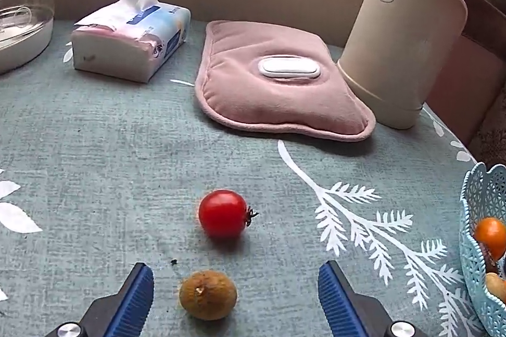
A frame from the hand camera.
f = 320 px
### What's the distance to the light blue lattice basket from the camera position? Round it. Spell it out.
twenty-four centimetres

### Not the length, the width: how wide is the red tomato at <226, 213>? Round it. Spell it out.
three centimetres

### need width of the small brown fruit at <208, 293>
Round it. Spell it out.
three centimetres

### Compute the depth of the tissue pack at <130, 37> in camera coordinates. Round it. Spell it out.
twenty-seven centimetres

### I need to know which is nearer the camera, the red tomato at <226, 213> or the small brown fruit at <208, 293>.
the small brown fruit

